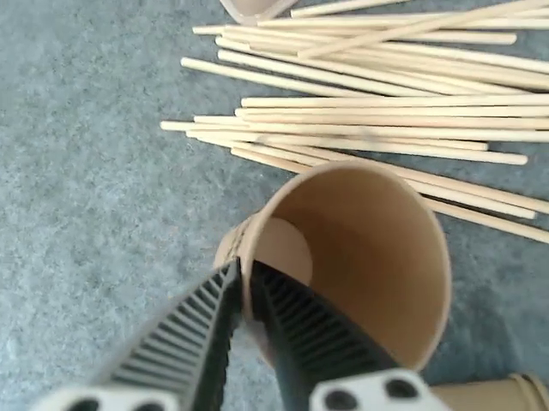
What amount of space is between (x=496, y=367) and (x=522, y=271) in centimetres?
5.0

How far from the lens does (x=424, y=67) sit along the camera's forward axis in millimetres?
215

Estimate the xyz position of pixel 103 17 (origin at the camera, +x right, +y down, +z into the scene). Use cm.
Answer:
(-12.3, -13.7, 28.2)

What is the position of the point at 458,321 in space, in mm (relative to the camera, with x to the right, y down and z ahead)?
(96, 59, 200)

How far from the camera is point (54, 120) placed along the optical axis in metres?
0.279

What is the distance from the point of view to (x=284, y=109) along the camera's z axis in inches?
9.18

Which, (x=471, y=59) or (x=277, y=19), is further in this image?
(x=277, y=19)

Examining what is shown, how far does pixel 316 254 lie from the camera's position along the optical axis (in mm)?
205

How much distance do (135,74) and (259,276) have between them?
0.676 ft

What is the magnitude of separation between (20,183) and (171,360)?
0.832 feet

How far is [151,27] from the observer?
0.887 feet

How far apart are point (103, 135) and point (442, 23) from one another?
223 mm

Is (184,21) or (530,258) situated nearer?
(530,258)

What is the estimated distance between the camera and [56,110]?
11.02 inches

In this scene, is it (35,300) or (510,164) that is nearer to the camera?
(510,164)

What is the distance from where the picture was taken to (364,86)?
0.225 m

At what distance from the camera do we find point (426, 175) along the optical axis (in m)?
0.209
